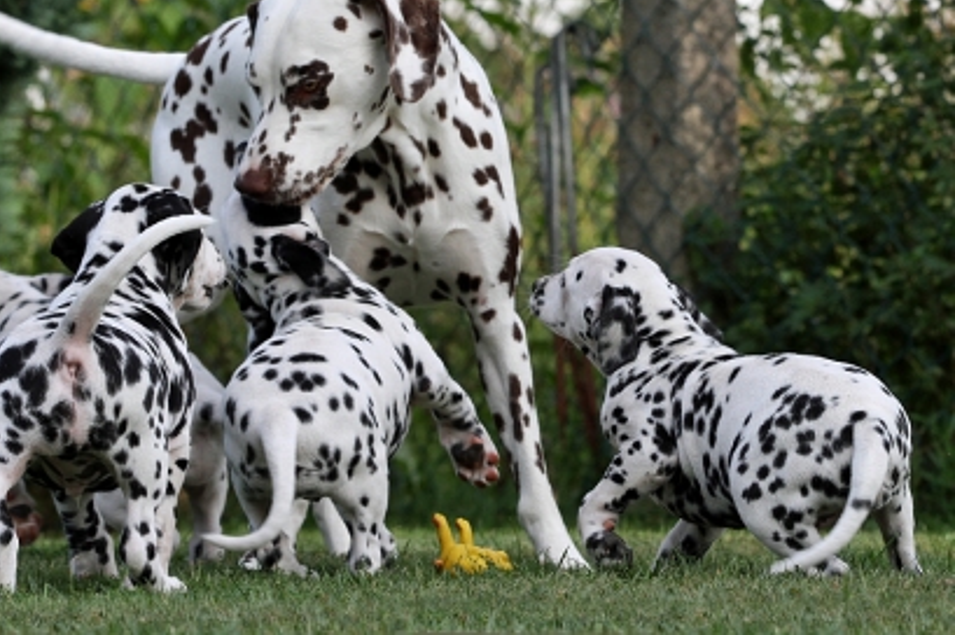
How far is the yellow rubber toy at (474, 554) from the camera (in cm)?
1088.3
